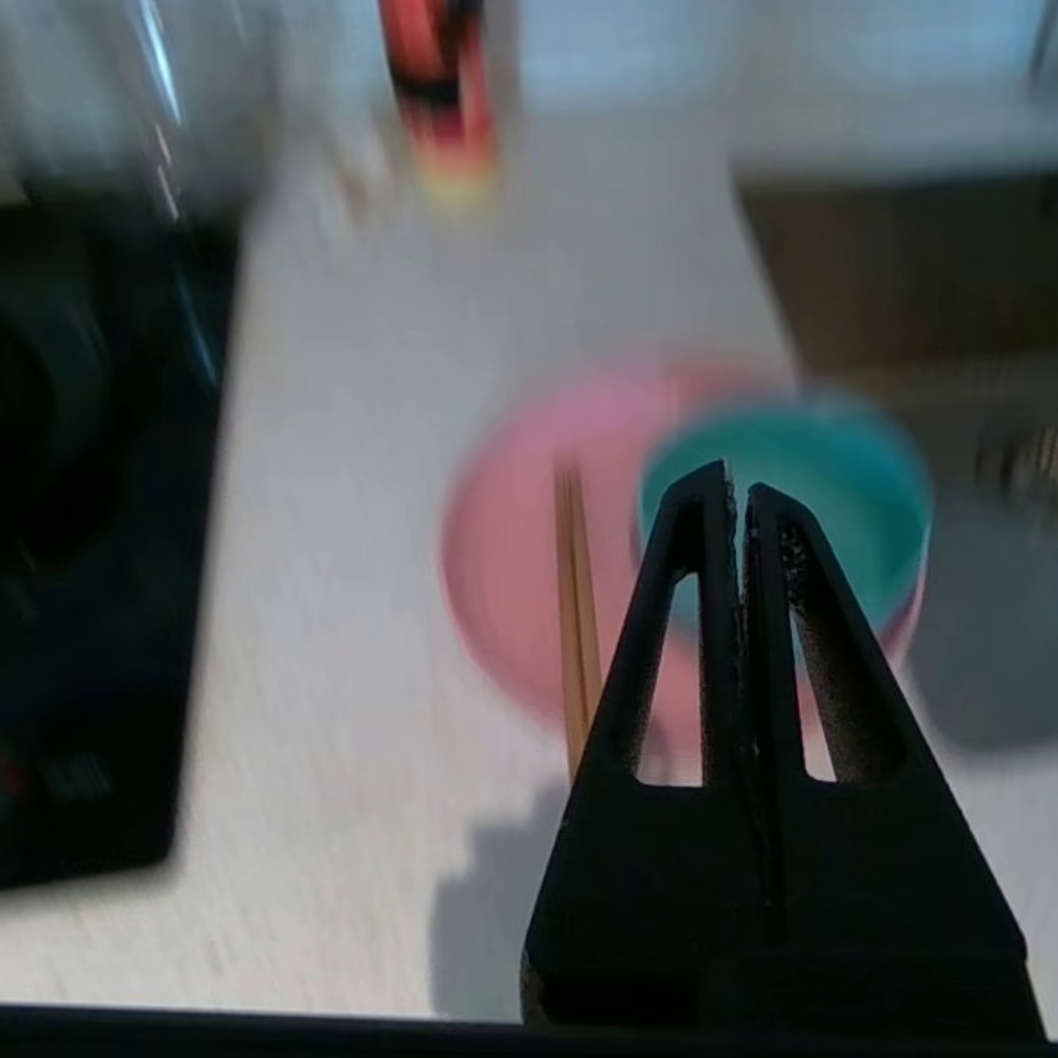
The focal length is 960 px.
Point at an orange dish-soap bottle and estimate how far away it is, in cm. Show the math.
Pixel: (434, 85)
Edges: (399, 106), (488, 97)
Span in the image = sqrt((488 - 399)^2 + (106 - 97)^2) = 89 px
Physical span ≈ 5.0 cm
Distance from the camera = focal length * physical span / span in the image = 960 * 5.0 / 89 = 53.9 cm
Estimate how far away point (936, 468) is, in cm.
72.5
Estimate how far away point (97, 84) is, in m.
0.587
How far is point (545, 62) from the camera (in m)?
0.640
